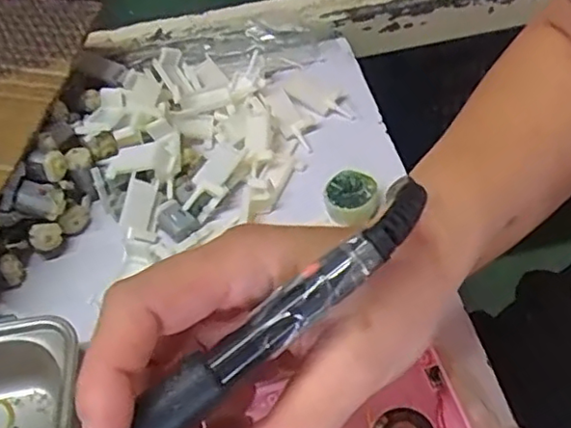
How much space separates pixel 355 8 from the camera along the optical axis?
51.9 cm

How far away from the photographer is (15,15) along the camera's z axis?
452 millimetres

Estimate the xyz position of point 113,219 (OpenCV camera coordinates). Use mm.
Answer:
(-114, 4, 412)

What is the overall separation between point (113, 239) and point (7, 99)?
11.5 centimetres

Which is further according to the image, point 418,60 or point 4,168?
point 418,60

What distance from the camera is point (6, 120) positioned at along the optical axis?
1.308ft

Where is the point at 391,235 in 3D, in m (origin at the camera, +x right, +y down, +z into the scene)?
(0.033, 0.007, 0.192)

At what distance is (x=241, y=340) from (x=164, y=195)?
24.6 centimetres

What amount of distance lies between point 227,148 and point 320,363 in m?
0.25

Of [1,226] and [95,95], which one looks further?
[95,95]

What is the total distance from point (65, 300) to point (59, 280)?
0.73 inches

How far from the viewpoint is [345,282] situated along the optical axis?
184 mm

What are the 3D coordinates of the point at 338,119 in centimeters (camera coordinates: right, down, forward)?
(3.9, -7.0, 45.5)

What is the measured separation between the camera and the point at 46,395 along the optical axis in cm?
33.6

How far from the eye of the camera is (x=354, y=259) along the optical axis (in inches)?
7.29

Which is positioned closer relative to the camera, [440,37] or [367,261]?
[367,261]

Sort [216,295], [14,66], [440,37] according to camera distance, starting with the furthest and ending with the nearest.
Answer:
[440,37]
[14,66]
[216,295]

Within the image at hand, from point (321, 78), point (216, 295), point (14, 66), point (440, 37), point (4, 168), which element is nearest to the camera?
point (216, 295)

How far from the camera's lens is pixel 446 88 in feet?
1.91

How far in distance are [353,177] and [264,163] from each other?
0.07 meters

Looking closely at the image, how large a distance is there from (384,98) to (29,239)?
1.112ft

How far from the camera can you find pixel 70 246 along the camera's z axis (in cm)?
40.4

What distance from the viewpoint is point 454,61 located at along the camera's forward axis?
0.57 meters
